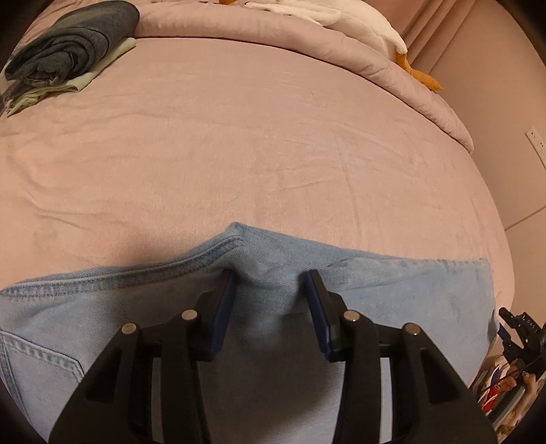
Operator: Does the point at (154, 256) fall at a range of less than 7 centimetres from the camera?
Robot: no
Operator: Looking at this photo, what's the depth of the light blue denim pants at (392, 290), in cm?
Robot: 14 centimetres
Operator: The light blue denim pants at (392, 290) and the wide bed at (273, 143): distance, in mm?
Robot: 160 millimetres
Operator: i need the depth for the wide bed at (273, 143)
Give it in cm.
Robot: 18 centimetres
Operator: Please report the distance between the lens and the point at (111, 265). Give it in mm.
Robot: 96 millimetres
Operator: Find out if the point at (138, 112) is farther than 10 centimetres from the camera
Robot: yes
